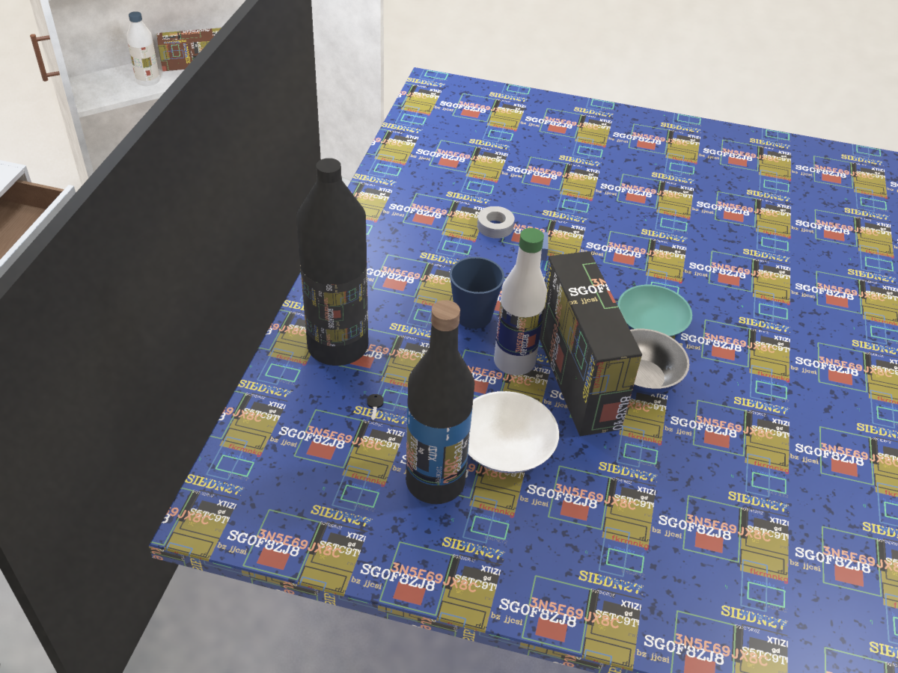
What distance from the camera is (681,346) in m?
1.36

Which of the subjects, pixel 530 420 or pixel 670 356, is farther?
pixel 670 356

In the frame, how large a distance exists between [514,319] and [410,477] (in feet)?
0.84

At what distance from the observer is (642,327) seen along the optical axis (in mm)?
1434

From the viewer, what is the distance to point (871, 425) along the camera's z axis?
1.32 m

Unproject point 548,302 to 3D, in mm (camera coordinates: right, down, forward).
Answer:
(139, -47, 1342)

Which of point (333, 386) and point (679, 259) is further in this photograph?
point (679, 259)

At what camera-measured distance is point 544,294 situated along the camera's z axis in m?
1.27

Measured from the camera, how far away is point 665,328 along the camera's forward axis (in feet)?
4.71

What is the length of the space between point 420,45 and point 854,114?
143.5cm

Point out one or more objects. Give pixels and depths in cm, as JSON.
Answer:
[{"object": "box", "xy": [588, 344], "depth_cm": 120.3}, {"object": "cup", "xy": [477, 281], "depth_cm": 143.2}]

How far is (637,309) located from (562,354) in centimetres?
20.8

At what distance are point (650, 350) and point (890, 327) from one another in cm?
39.1

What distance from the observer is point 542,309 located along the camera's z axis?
1.29m

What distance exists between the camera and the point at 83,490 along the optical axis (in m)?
1.41

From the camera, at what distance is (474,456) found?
121.4 centimetres

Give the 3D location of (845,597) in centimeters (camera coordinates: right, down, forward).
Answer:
(46.7, 30.9, 113.6)

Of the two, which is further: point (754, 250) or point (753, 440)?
point (754, 250)
